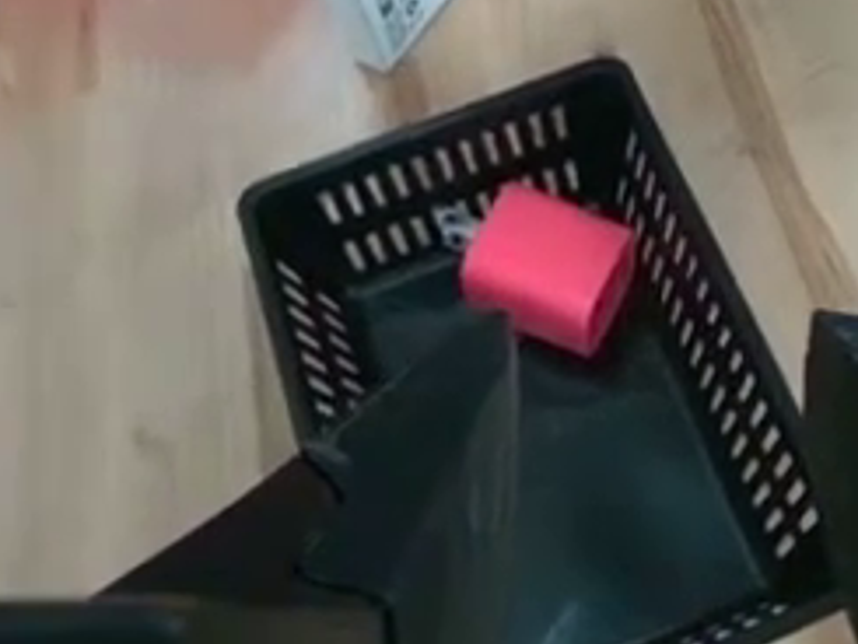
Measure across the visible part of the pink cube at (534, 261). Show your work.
Actual size ≈ 5.0 cm
Edges: (462, 231), (624, 299)
Apparent size = √((624 − 462)² + (299 − 231)²) = 176 px
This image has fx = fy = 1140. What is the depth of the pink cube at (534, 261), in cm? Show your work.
Distance from the camera = focal length × actual size / apparent size = 1140 × 5.0 / 176 = 32.4 cm
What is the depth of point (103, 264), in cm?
36.6
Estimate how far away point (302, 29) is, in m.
0.41
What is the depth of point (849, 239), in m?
0.35
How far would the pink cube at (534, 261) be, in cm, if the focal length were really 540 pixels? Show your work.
Distance from the camera = focal length × actual size / apparent size = 540 × 5.0 / 176 = 15.3 cm
